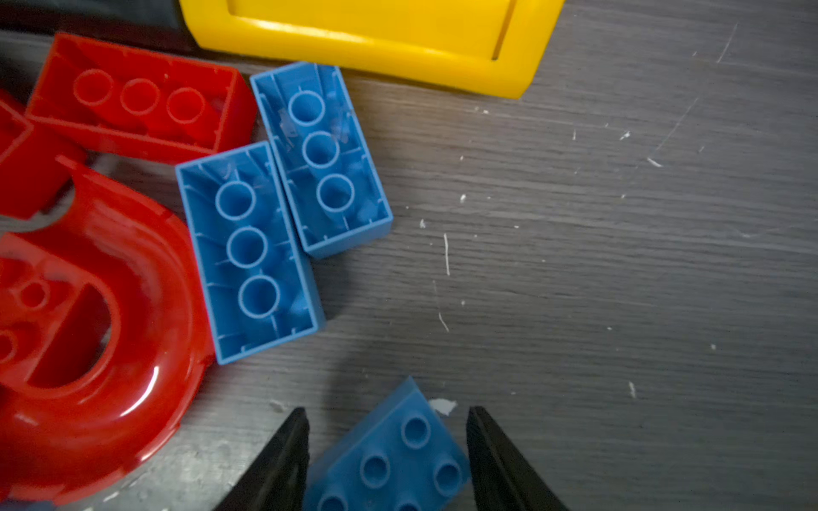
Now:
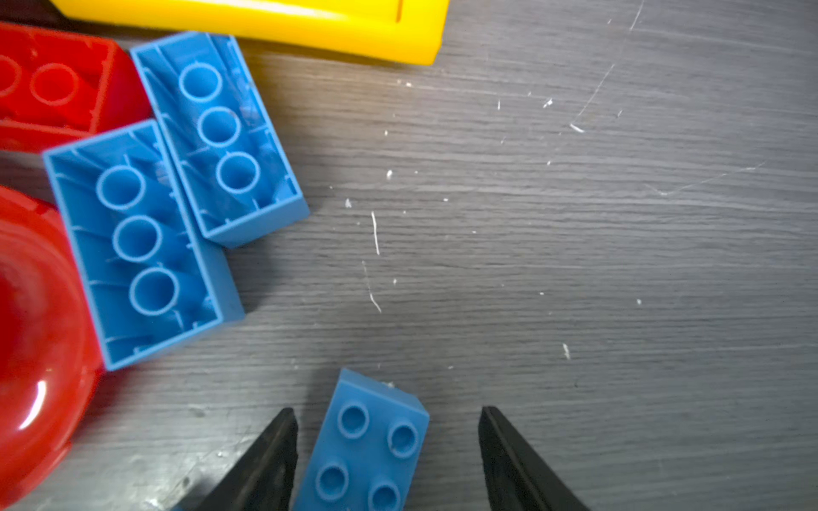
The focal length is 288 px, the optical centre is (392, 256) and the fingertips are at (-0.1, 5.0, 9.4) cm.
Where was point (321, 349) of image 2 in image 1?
[390, 362]
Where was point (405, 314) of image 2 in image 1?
[472, 336]
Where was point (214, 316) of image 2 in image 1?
[309, 325]
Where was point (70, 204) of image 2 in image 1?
[194, 213]
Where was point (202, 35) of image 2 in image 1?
[310, 66]
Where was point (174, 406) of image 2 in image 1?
[257, 399]
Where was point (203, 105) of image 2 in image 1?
[308, 129]
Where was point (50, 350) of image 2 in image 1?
[165, 339]
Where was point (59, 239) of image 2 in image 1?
[178, 241]
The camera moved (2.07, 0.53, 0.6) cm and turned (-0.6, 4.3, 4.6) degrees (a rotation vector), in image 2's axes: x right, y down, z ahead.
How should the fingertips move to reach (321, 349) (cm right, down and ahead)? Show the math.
Match in image 1: (390, 362)
Lens distortion: small
With the camera's turn undone = (390, 362) rotated by (0.6, -4.3, -4.6) degrees = (377, 360)
Shift in x = 377 - 321 = 56 px
Pixels from centre = 377 - 392 = -15 px
Depth = (focal length * move right - pixels from centre * move ahead) / shift = (288 * 2.07 - (-15) * 0.6) / 56 = (596.16 - (-9)) / 56 = 605.16 / 56 = 10.8 cm
Right of the camera ≈ -2.6 cm
Down from the camera ≈ 3.3 cm
Offset = (right, down, depth) - fingertips = (-2.6, 3.3, 10.8) - (-0.1, 5.0, 9.4) = (-2.5, -1.7, 1.4) cm
Between the fingers? no
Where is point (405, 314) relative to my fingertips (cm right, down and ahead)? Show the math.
Match in image 1: (472, 336)
Lens distortion: small
With the camera's turn undone = (472, 336) rotated by (0.6, -4.3, -4.6) degrees = (455, 326)
Shift in x = 455 - 405 = 50 px
Pixels from centre = 455 - 392 = 63 px
Depth = (focal length * move right - pixels from centre * move ahead) / shift = (288 * 2.07 - 63 * 0.6) / 50 = (596.16 - 37.8) / 50 = 558.36 / 50 = 11.2 cm
Right of the camera ≈ 0.5 cm
Down from the camera ≈ 2.1 cm
Offset = (right, down, depth) - fingertips = (0.5, 2.1, 11.2) - (-0.1, 5.0, 9.4) = (0.6, -2.9, 1.8) cm
Between the fingers? no
